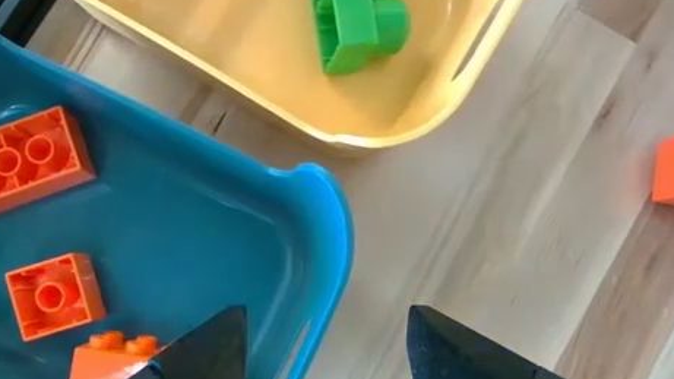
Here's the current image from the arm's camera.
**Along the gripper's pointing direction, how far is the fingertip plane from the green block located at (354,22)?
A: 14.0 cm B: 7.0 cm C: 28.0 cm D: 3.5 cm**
A

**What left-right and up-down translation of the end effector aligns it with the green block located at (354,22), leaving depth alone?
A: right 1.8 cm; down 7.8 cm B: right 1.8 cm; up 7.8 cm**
B

